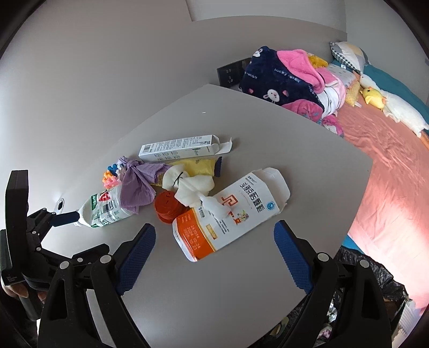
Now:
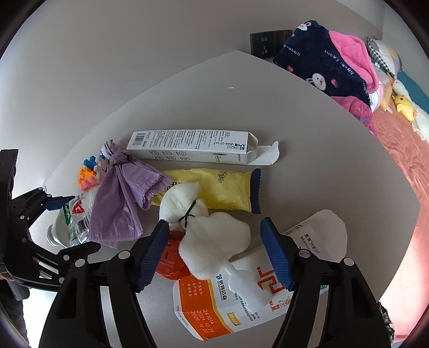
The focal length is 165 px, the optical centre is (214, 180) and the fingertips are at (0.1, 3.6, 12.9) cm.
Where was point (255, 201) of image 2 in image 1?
[217, 170]
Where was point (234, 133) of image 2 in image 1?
[204, 136]
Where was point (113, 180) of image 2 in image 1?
[132, 174]
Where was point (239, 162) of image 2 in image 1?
[209, 153]
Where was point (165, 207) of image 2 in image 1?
[166, 177]
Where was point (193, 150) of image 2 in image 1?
[181, 148]
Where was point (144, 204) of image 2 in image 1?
[155, 179]
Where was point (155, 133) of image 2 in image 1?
[157, 144]
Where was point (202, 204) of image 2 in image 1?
[186, 173]
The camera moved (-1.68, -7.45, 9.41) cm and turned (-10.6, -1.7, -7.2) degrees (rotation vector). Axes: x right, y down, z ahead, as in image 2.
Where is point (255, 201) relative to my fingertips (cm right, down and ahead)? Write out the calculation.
Match in image 1: (217, 170)
Lens distortion: small
With the camera's turn undone = (217, 170) rotated by (10.6, 1.7, 7.2) degrees = (225, 139)
Parallax in y = 139 - 201 = -62 px
Pixels from centre = 139 - 180 = -41 px
Depth = (focal length · move down - pixels from centre · move ahead) / parallax = (165 · (-7.45) - (-41) · 9.41) / (-62) = (-1229.25 - (-385.81)) / (-62) = -843.44 / (-62) = 13.6 cm
Right of the camera = (x - centre x) · depth / focal length = (255 - 214) · 13.6 / 165 = 3.4 cm
Down from the camera = (y - centre y) · depth / focal length = (201 - 180) · 13.6 / 165 = 1.7 cm
From the fingertips = (right, down, depth) - fingertips = (3.4, 1.7, 13.6) - (0.1, 3.6, 12.9) = (3.3, -1.9, 0.7) cm
Is that point where the fingertips would close? maybe
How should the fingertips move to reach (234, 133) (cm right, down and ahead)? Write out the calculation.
Match in image 1: (204, 136)
Lens distortion: small
With the camera's turn undone = (204, 136) rotated by (10.6, 1.7, 7.2) degrees = (216, 101)
Parallax in y = 101 - 133 = -32 px
Pixels from centre = 101 - 180 = -79 px
Depth = (focal length · move down - pixels from centre · move ahead) / parallax = (165 · (-7.45) - (-79) · 9.41) / (-32) = (-1229.25 - (-743.39)) / (-32) = -485.86 / (-32) = 15.2 cm
Right of the camera ≈ 1.9 cm
Down from the camera ≈ -4.5 cm
From the fingertips = (right, down, depth) - fingertips = (1.9, -4.5, 15.2) - (0.1, 3.6, 12.9) = (1.8, -8.1, 2.3) cm
Is that point where the fingertips would close? no
